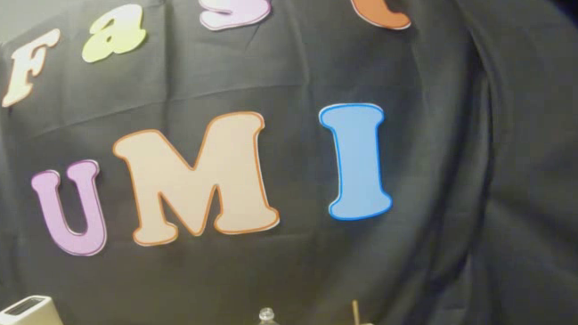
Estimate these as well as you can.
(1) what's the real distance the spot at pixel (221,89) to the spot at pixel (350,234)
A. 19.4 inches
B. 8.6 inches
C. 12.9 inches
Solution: A. 19.4 inches
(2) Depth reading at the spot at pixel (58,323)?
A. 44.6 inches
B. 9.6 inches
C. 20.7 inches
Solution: C. 20.7 inches
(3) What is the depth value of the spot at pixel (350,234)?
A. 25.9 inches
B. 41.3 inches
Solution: A. 25.9 inches
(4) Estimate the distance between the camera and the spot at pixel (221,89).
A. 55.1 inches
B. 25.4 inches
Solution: B. 25.4 inches
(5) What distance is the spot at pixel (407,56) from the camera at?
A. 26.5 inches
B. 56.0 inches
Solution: A. 26.5 inches
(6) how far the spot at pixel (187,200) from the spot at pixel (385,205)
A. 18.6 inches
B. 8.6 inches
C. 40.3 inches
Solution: A. 18.6 inches
